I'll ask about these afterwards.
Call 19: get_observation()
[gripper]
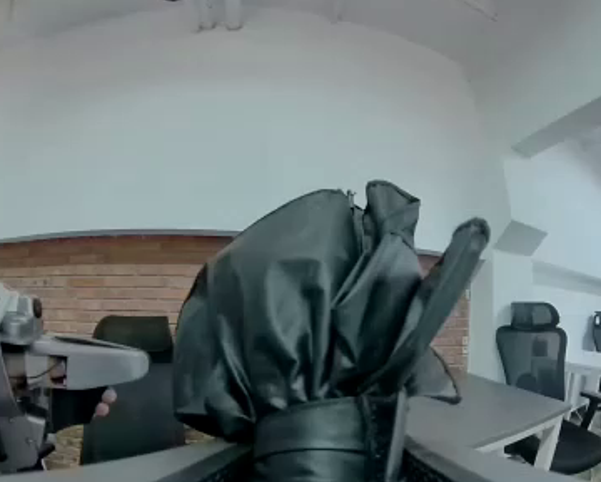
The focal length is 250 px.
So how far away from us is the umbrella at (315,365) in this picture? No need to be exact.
8 cm or so.
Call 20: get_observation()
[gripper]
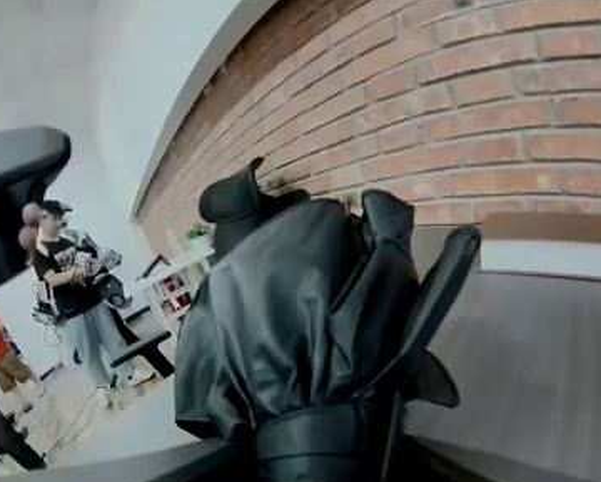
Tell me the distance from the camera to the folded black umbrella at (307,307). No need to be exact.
Roughly 9 cm from the viewpoint.
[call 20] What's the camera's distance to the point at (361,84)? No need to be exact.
The depth is 55 cm.
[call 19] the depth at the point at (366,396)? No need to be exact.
It's about 7 cm away.
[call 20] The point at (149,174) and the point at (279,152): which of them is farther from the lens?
I'd go with the point at (149,174).
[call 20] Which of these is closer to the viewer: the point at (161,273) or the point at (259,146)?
It's the point at (259,146).
